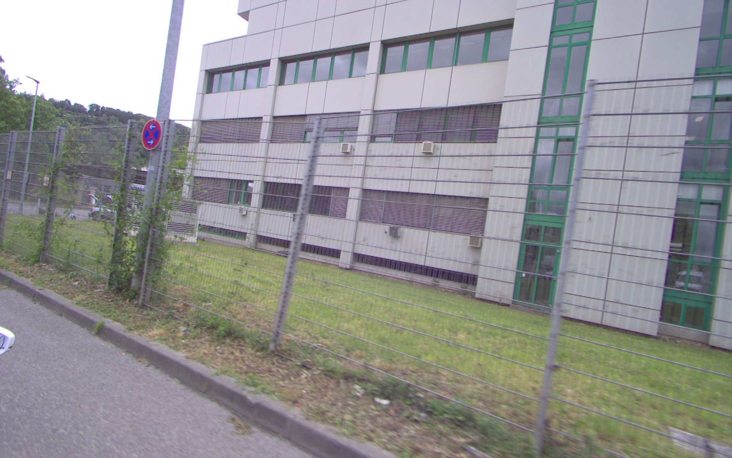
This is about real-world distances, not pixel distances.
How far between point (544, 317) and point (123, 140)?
44.0 ft

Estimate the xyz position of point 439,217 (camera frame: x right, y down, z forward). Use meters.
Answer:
(3.38, -0.97, 17.63)

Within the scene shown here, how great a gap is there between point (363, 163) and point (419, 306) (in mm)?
13029

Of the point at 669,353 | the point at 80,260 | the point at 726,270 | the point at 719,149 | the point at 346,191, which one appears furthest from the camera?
the point at 346,191

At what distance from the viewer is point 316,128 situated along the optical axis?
3.96 meters

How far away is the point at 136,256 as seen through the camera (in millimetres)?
8890

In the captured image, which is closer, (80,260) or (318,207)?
(80,260)

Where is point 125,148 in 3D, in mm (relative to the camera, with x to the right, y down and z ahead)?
(-3551, -1280, 5509)

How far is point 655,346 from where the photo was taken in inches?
391

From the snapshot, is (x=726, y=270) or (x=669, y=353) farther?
(x=726, y=270)

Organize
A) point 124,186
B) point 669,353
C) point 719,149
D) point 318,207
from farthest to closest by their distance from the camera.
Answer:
point 318,207, point 669,353, point 124,186, point 719,149

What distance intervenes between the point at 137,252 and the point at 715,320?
57.0 feet

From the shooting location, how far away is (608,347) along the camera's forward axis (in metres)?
6.94

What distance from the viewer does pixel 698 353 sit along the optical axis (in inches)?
397

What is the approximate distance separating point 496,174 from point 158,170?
13.3 meters

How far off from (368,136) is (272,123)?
1357 mm

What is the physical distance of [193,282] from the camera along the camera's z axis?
22.2 feet

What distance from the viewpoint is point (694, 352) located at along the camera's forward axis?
1055 centimetres

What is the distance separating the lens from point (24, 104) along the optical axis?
154 ft

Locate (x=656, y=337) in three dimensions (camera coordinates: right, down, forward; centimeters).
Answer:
(1001, 329, 1304)

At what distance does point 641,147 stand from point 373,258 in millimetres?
17356

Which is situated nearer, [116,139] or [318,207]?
[116,139]

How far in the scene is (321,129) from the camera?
3.98 metres
